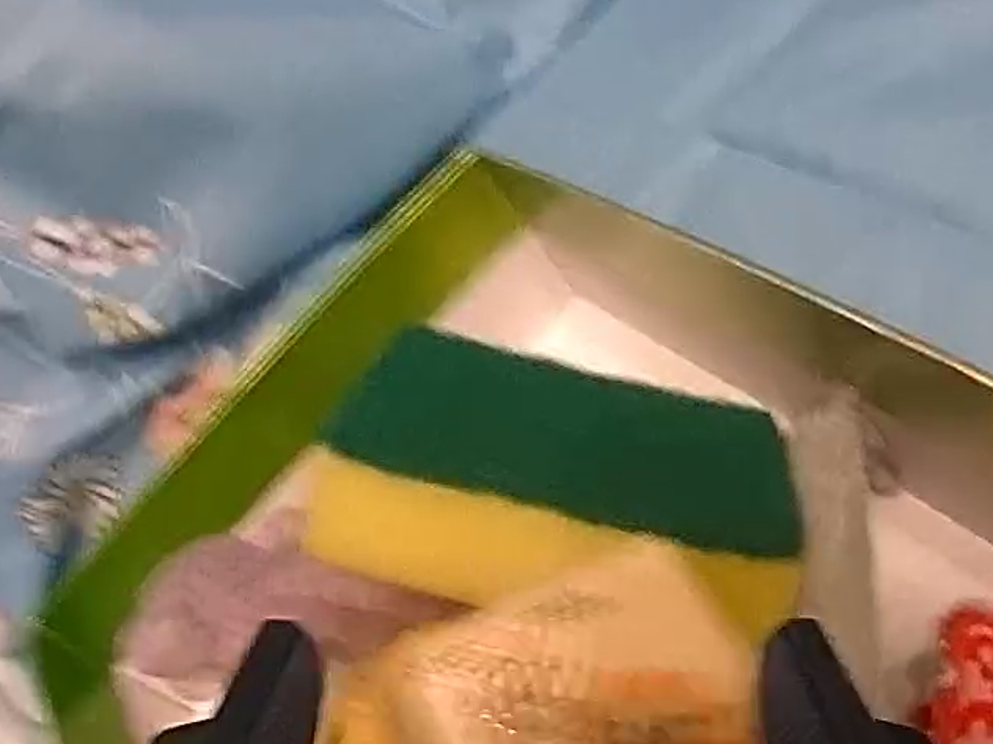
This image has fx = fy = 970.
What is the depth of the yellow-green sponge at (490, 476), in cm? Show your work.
Physical size: about 9.1 cm
Edges: (323, 435), (801, 552)
Size in pixels = sqrt((801 - 323)^2 + (552 - 435)^2) = 492 px
Distance = focal length * physical size / size in pixels = 970 * 9.1 / 492 = 17.9 cm
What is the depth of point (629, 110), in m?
0.378
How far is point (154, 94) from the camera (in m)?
0.374
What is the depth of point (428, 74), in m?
0.423
